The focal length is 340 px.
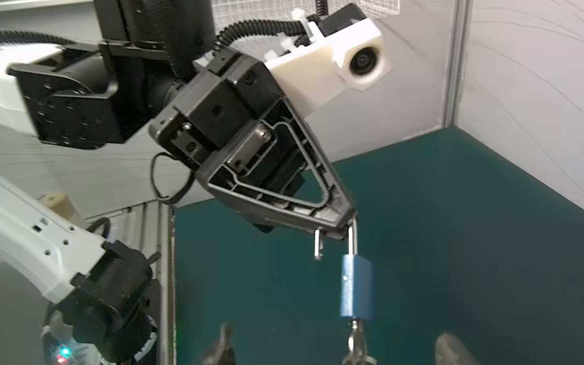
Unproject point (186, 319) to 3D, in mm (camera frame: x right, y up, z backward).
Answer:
(-148, -185, -543)

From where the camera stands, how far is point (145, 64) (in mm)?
262

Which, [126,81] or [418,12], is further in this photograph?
[418,12]

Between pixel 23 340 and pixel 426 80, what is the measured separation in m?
0.88

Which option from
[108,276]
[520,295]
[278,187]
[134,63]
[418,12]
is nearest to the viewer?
[278,187]

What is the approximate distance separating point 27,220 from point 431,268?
0.53 m

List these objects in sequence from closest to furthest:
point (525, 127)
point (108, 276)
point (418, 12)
point (108, 276), point (525, 127), point (418, 12)

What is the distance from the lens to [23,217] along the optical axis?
0.40 meters

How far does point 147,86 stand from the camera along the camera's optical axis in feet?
0.87

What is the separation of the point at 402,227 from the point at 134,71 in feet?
1.65

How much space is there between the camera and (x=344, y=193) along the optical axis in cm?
16.5

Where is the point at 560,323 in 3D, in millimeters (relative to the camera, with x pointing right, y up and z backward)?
(364, -179, -437)

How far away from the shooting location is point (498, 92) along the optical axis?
28.25 inches

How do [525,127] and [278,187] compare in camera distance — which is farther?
[525,127]

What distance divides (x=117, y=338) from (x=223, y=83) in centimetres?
40.4

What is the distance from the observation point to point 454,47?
77.7cm

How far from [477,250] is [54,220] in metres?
0.59

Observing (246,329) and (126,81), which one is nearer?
(126,81)

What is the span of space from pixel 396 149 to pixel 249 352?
54.2 centimetres

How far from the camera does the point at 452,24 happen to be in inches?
29.88

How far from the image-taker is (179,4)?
0.726ft

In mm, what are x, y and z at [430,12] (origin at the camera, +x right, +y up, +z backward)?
(317, 364, -732)

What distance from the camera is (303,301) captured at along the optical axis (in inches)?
20.89
